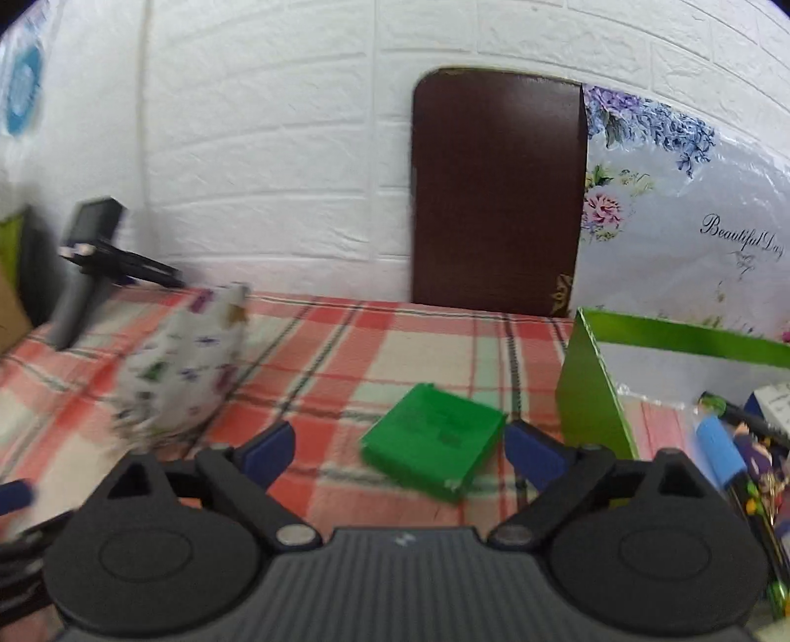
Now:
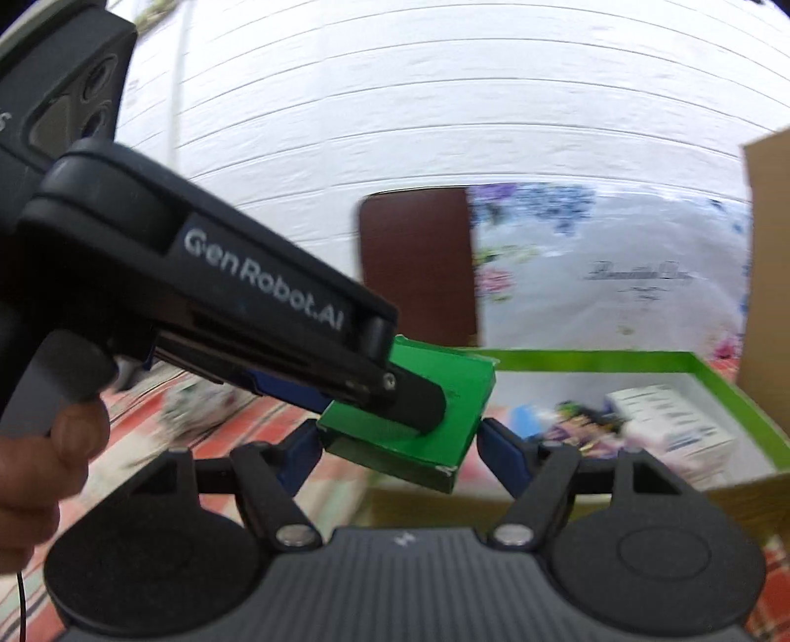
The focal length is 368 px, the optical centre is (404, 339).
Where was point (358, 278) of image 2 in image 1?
[405, 181]
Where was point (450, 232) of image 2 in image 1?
[553, 136]
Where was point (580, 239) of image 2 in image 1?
[698, 183]
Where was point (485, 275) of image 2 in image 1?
[593, 201]
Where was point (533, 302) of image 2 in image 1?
[640, 246]
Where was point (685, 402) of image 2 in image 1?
out of view
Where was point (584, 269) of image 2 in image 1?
[697, 219]
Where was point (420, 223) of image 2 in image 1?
[513, 117]
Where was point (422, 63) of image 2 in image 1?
out of view
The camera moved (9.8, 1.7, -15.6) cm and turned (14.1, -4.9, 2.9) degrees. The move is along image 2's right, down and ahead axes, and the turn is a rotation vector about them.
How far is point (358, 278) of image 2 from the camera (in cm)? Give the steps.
Match in image 1: (405, 181)
Lens distortion: too large to triangulate
Estimated depth ≈ 52.8 cm
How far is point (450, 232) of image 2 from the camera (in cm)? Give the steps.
Match in image 1: (553, 136)
Lens distortion: too large to triangulate
Estimated depth ≈ 47.2 cm
